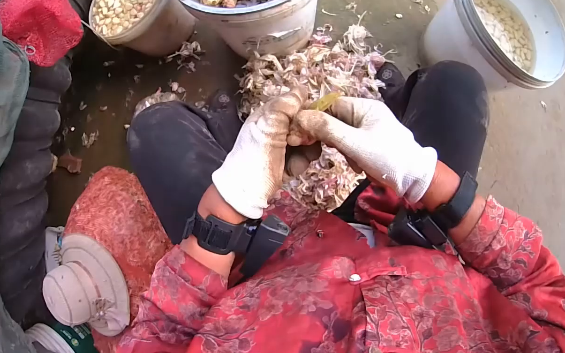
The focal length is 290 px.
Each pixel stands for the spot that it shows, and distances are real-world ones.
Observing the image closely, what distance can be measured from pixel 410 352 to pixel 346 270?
4.26 inches

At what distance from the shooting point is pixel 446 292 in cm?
20.1

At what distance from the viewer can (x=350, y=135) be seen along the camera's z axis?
0.807ft

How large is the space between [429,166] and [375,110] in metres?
0.071

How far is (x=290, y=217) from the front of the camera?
16.24 inches

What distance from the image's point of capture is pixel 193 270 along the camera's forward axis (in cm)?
27.1

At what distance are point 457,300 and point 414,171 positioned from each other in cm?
12.4

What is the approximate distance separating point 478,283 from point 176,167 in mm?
384

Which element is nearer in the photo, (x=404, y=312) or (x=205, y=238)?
(x=404, y=312)

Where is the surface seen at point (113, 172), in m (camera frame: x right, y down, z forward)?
(-0.508, -0.022, 0.766)

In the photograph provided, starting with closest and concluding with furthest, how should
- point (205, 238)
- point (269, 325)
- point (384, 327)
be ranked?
point (384, 327) → point (269, 325) → point (205, 238)

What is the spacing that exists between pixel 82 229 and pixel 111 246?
10.6cm

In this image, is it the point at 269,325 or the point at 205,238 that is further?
the point at 205,238

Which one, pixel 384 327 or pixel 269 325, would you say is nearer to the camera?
pixel 384 327

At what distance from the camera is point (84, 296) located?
0.537m

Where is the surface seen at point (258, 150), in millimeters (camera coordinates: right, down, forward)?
(-21, -23, 261)

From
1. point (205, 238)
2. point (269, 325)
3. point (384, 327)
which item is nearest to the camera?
point (384, 327)

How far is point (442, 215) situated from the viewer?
24.3 centimetres

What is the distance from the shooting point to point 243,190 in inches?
10.54

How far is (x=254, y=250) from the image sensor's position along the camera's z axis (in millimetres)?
294

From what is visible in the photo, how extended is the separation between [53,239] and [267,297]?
1071 millimetres

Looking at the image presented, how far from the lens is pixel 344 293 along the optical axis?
0.224 m

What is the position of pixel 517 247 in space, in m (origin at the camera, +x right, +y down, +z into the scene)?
(0.237, 0.065, 0.213)
